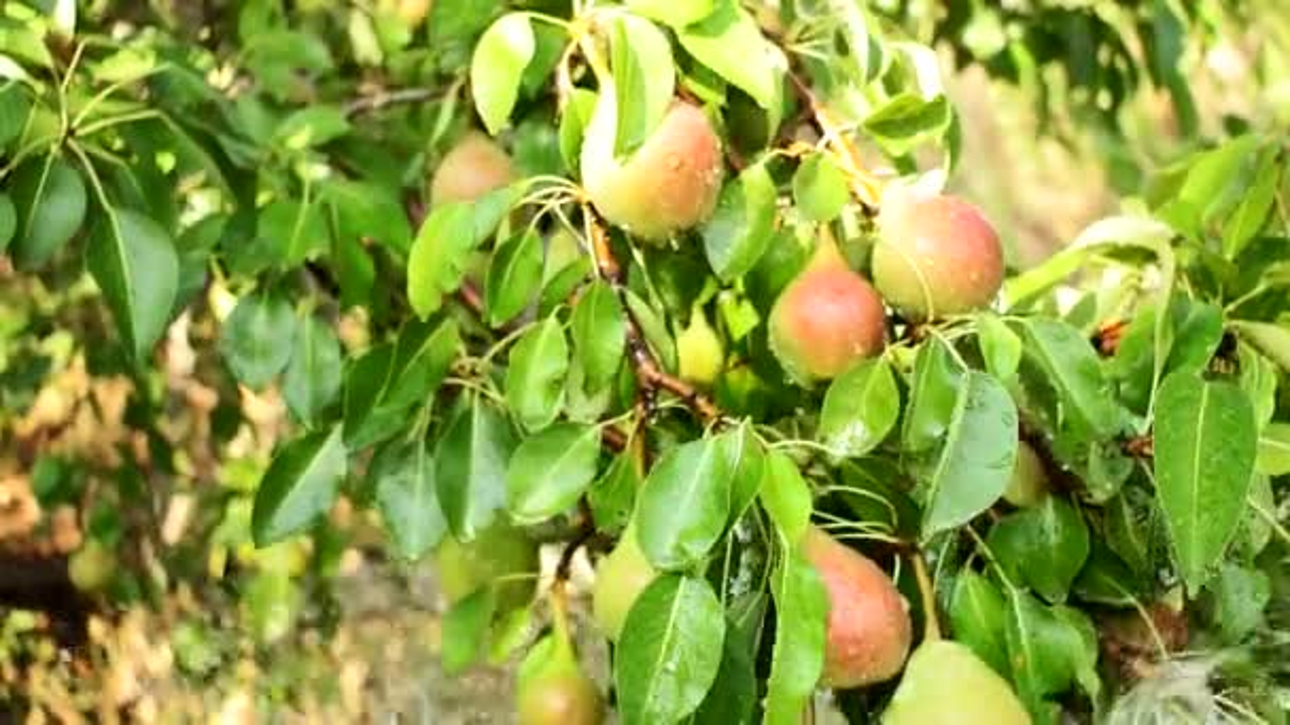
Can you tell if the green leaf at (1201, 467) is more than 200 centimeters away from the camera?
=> No.
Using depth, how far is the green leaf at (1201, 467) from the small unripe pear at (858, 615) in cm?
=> Roughly 14 centimeters.
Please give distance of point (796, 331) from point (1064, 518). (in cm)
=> roughly 13 centimeters
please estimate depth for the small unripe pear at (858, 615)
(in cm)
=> Roughly 115 centimeters from the viewpoint.
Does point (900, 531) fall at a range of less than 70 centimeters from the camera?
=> No.
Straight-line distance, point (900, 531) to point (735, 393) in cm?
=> That's roughly 12 centimeters.
